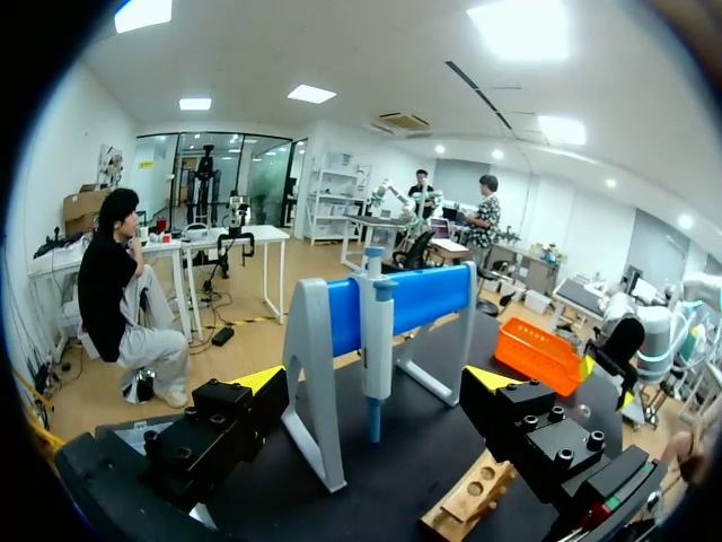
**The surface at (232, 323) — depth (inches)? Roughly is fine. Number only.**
68

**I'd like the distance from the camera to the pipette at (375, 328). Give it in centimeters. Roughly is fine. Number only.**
20

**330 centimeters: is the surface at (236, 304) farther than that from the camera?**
No

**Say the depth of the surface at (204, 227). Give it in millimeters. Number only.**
1324

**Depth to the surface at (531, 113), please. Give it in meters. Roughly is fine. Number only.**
1.86

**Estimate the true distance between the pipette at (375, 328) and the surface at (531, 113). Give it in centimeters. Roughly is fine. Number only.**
327

